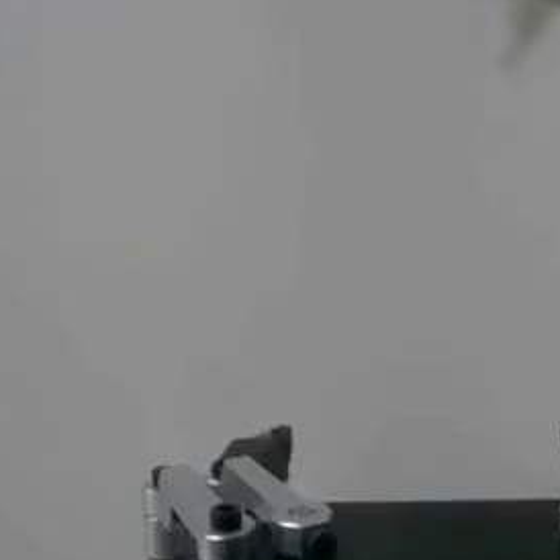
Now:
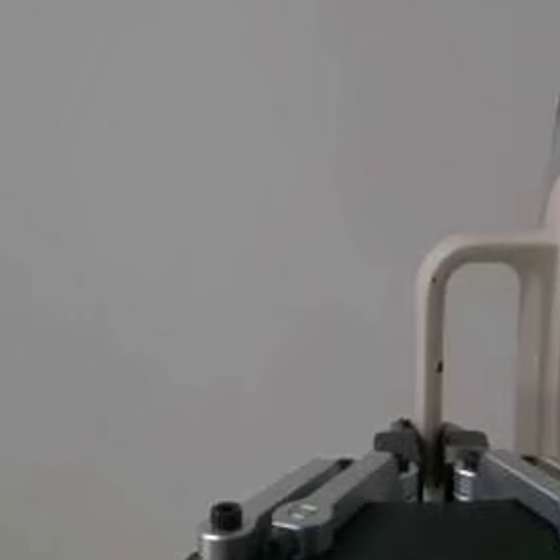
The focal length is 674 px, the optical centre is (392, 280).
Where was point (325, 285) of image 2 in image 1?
[204, 264]
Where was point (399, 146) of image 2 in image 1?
[286, 162]
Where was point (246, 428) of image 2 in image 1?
[109, 376]
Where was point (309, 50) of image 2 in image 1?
[232, 71]
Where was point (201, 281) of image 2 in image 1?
[102, 239]
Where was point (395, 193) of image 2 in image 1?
[276, 199]
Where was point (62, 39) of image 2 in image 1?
[39, 18]
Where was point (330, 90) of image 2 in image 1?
[241, 106]
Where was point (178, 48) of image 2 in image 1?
[130, 46]
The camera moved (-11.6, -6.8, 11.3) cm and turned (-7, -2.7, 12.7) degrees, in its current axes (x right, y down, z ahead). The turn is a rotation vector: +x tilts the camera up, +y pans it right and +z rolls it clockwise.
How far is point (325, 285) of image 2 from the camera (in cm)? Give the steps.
Match in image 1: (204, 264)
Lens distortion: small
Without the rotation = (204, 264) rotated by (7, 2.7, -12.7) degrees = (228, 221)
Shift in x = 228 - 325 = -97 px
Pixels from centre = 228 - 392 = -164 px
Depth = (focal length * move right - pixels from centre * move ahead) / shift = (674 * (-11.6) - (-164) * 11.3) / (-97) = (-7818.4 - (-1853.2)) / (-97) = -5965.2 / (-97) = 61.5 cm
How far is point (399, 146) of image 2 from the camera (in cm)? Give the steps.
Match in image 1: (286, 162)
Lens distortion: small
Without the rotation = (286, 162) rotated by (7, 2.7, -12.7) degrees = (283, 100)
Shift in x = 283 - 399 = -116 px
Pixels from centre = 283 - 392 = -109 px
Depth = (focal length * move right - pixels from centre * move ahead) / shift = (674 * (-11.6) - (-109) * 11.3) / (-116) = (-7818.4 - (-1231.7)) / (-116) = -6586.7 / (-116) = 56.8 cm
